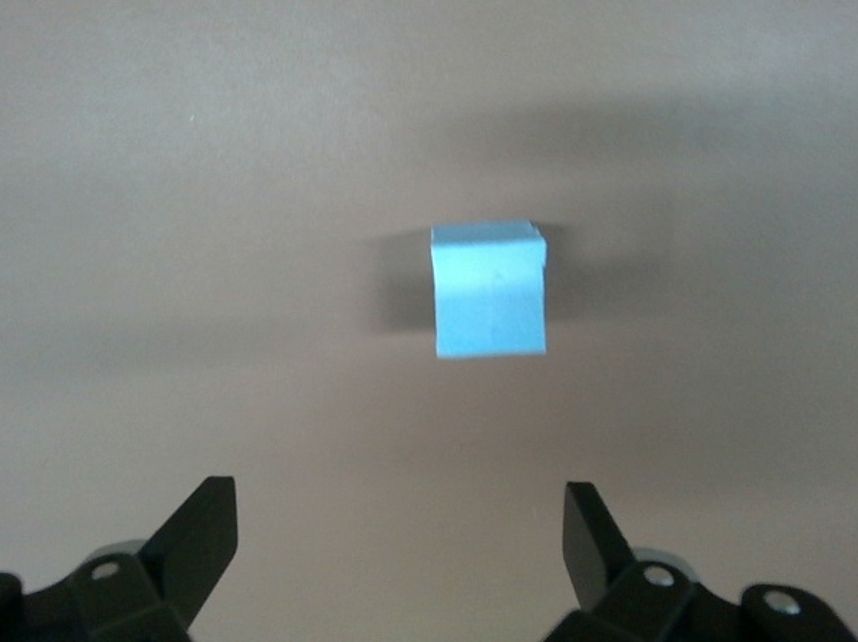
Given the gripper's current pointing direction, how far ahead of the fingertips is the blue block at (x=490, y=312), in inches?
5.3 inches
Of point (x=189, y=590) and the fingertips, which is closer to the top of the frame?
the fingertips
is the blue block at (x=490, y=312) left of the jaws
nope
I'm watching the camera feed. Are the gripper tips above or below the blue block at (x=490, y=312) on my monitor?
below
